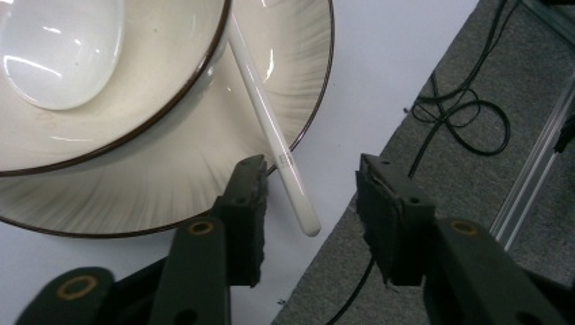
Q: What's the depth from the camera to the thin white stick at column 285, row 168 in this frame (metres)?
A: Its depth is about 0.115 metres.
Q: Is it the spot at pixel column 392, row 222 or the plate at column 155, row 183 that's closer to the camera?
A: I'd say the spot at pixel column 392, row 222.
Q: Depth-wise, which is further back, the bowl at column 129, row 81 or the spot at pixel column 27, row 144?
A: Probably the bowl at column 129, row 81.
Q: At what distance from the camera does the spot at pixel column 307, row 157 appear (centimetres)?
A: It's roughly 15.8 centimetres from the lens.
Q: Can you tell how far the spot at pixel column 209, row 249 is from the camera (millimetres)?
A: 62 millimetres or so.
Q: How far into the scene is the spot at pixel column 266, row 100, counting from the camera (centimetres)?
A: Estimated at 12.3 centimetres.
